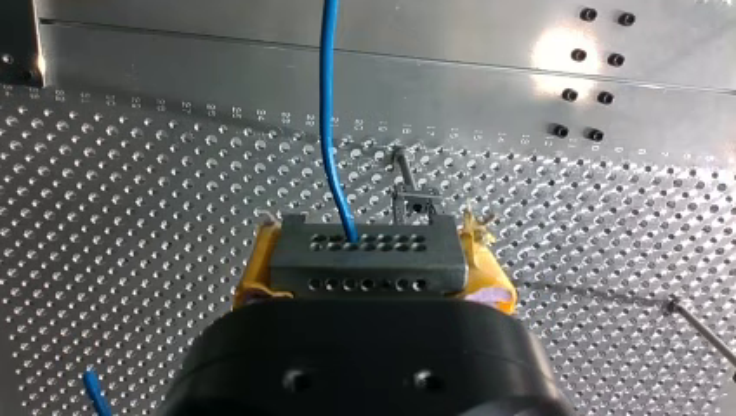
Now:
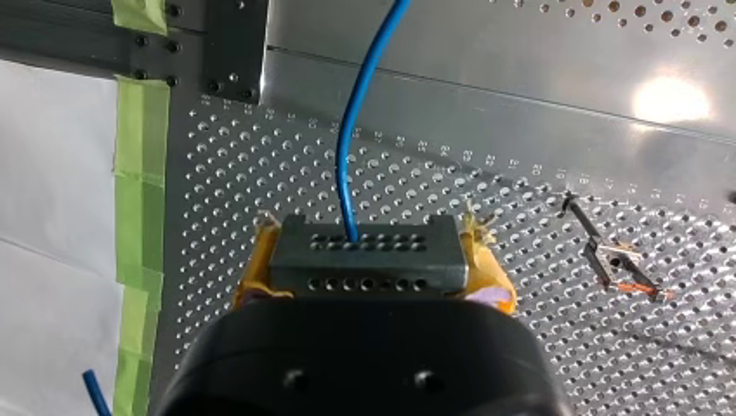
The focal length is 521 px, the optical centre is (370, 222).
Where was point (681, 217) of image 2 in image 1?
[506, 156]
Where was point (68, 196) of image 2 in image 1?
out of view
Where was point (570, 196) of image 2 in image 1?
[396, 148]
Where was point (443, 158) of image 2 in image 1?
[261, 123]
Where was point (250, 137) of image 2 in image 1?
[44, 124]
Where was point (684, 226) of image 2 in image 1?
[510, 164]
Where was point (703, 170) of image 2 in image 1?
[518, 106]
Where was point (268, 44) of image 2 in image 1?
[40, 16]
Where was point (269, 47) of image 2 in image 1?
[44, 20]
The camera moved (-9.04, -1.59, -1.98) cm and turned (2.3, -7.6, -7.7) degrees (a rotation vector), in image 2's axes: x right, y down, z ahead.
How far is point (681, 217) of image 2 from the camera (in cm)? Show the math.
Match in image 1: (506, 156)
Lens distortion: small
Corrected for the turn = (506, 156) rotated by (-2.3, 7.6, 7.7) degrees = (589, 199)
Parallax in x = 589 - 681 = -92 px
Pixels from centre = 589 - 370 = 219 px
Depth = (focal length × move right - pixels from centre × move ahead) / parallax = (521 × (-9.04) - 219 × (-1.98)) / (-92) = (-4709.84 - (-433.62)) / (-92) = -4276.22 / (-92) = 46.5 cm
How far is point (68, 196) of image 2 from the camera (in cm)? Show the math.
Match in image 1: out of view, so can't triangulate
Depth by eye ≈ 57.0 cm
